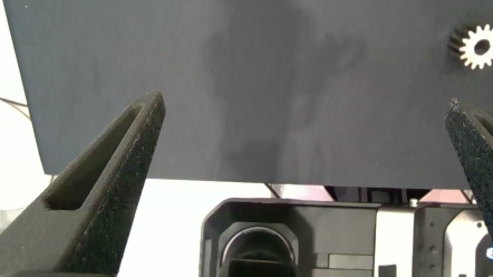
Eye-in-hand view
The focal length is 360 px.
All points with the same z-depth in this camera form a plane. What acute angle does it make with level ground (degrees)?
27 degrees

